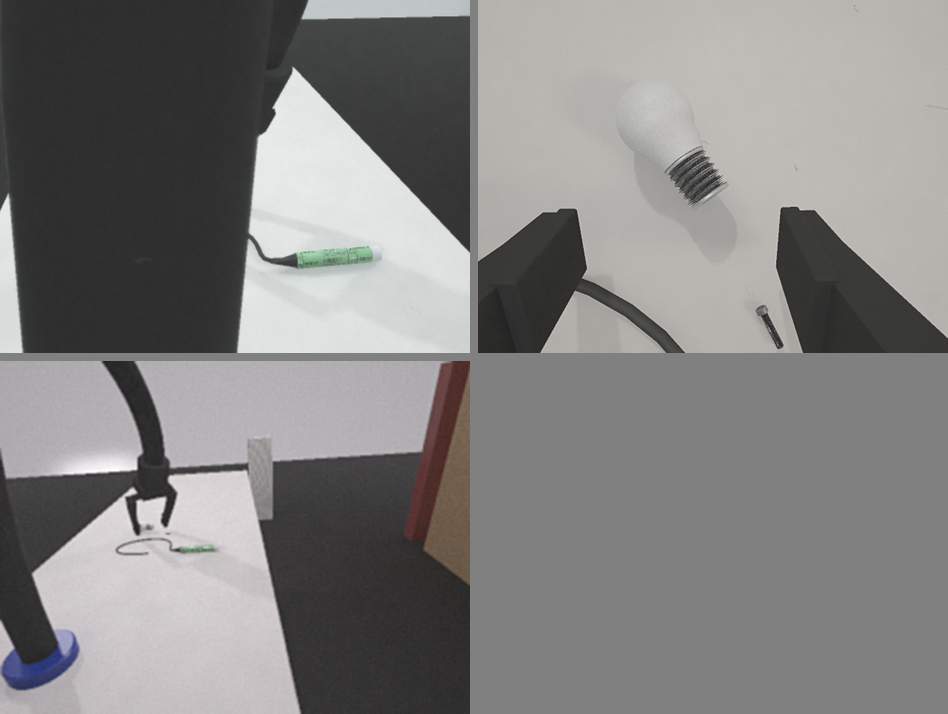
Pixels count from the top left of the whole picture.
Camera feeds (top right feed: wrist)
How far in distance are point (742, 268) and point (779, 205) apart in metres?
0.029

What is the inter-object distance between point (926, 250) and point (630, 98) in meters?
0.125

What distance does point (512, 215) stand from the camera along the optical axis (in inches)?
5.13

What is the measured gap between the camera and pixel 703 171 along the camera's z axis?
0.365 ft

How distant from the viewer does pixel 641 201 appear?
0.130 metres

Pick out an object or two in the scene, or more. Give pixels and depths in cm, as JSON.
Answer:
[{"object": "bolt", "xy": [769, 325], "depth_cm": 12.1}, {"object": "bulb", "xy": [668, 138], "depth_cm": 10.7}]

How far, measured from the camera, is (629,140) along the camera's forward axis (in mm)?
110

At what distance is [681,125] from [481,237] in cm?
9.5

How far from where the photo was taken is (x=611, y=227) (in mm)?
129

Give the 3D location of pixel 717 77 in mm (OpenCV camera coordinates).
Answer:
(2, -41, 135)

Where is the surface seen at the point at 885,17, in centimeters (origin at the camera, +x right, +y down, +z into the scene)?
(7.3, -6.7, 13.6)

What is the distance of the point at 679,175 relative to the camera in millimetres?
113

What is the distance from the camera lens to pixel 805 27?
0.447 ft

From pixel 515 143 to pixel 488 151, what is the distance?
12 mm

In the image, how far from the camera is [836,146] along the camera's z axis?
5.17 inches
